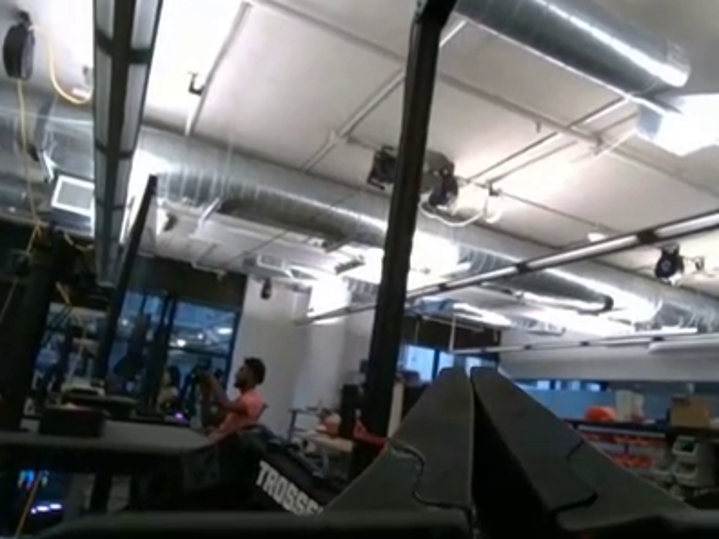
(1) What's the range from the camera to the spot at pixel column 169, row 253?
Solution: 502.2 centimeters
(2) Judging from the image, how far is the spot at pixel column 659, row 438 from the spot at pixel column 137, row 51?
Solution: 314.1 centimeters
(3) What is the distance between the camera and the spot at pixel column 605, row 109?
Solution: 321.9 centimeters
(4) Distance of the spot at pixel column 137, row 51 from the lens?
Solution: 224.5 centimeters
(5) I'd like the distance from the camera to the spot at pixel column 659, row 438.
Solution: 310.0 centimeters
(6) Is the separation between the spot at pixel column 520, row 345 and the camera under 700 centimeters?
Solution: yes
